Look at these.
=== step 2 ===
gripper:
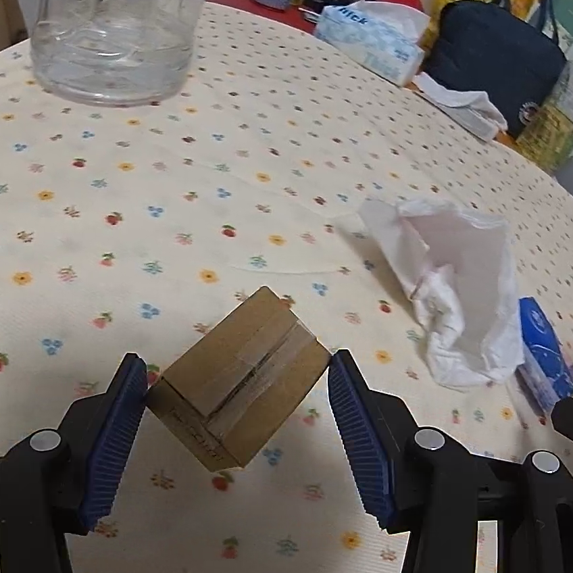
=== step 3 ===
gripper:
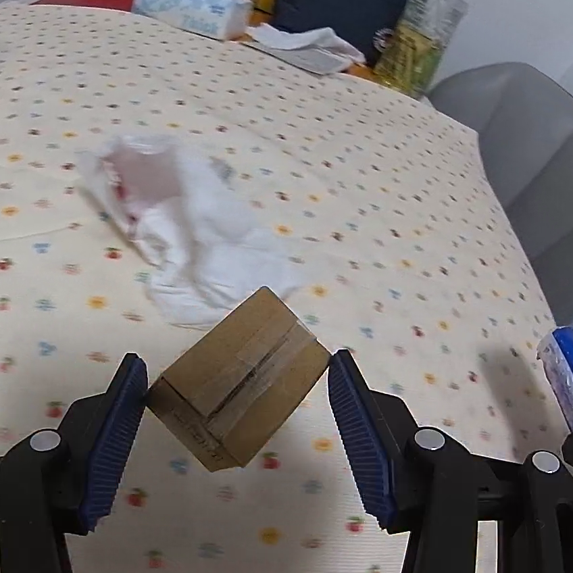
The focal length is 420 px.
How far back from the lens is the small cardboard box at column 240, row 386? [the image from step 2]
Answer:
104 mm
